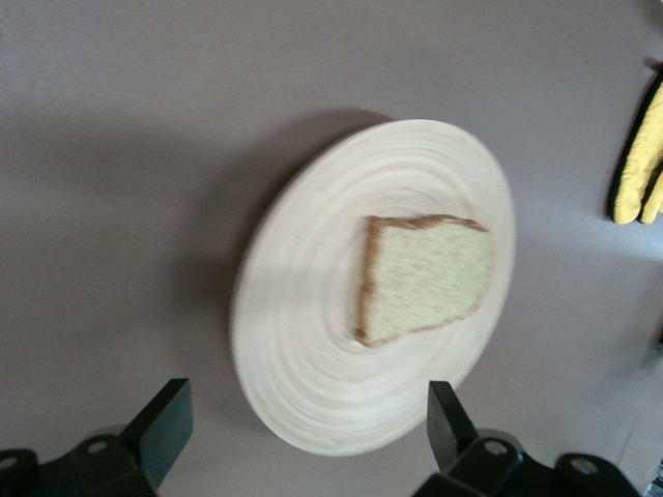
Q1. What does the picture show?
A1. A slice of bread sits on a round, pale plate on a grey surface, with a yellow and black object at the right edge and dark gripper fingers at the bottom.

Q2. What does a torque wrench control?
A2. How tightly a fastener is turned

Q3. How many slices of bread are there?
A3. One slice

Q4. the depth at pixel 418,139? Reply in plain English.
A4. The camera is separated from pixel 418,139 by 31.6 cm.

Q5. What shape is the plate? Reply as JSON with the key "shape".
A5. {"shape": "round"}

